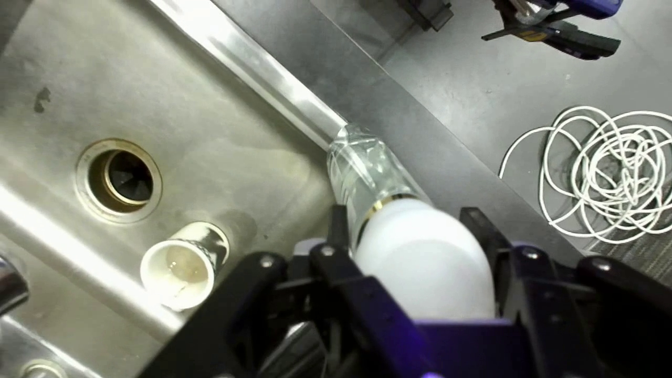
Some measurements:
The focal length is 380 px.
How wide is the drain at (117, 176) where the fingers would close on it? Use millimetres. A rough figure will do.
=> 114
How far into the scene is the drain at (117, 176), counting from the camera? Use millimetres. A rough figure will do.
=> 538
